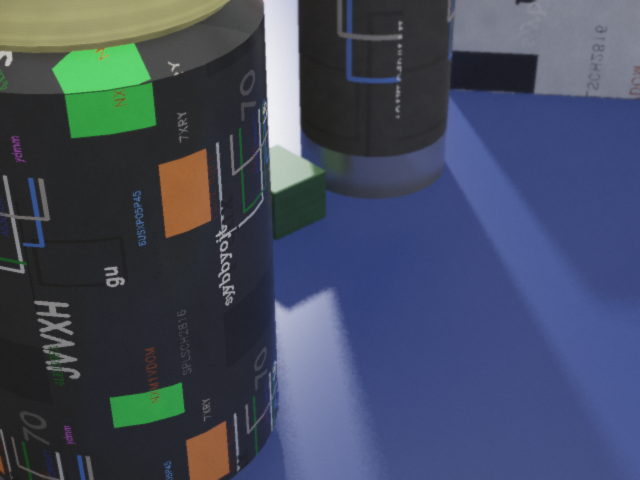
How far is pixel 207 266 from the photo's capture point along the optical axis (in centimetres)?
20.6

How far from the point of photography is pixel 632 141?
37.6 centimetres

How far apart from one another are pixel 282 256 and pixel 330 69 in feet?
0.187

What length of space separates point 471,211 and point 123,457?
0.155 metres

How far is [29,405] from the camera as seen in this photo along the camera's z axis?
0.710 feet

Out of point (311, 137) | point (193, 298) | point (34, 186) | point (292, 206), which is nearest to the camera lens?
point (34, 186)

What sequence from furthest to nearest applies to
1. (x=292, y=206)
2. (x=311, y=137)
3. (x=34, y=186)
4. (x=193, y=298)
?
1. (x=311, y=137)
2. (x=292, y=206)
3. (x=193, y=298)
4. (x=34, y=186)

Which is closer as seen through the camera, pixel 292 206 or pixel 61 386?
pixel 61 386

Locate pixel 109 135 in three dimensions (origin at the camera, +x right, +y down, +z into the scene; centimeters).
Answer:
(-3.5, -1.7, 18.2)

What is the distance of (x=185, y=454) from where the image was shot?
0.226 m

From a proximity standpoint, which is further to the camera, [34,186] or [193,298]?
[193,298]

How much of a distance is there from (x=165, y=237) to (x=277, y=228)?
12.8 centimetres

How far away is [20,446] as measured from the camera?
0.226m

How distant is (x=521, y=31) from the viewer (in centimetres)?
39.2

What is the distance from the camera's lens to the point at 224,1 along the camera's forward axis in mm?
189

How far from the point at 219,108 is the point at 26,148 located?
0.110 feet

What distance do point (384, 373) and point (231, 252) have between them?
80 mm

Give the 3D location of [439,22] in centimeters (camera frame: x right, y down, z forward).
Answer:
(3.5, -6.3, 32.2)

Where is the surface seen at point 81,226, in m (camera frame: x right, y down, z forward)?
(-0.041, -0.002, 0.191)

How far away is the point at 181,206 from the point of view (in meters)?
0.196

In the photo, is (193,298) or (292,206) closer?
(193,298)

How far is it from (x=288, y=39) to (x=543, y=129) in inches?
4.70

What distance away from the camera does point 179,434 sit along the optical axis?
22.2 cm
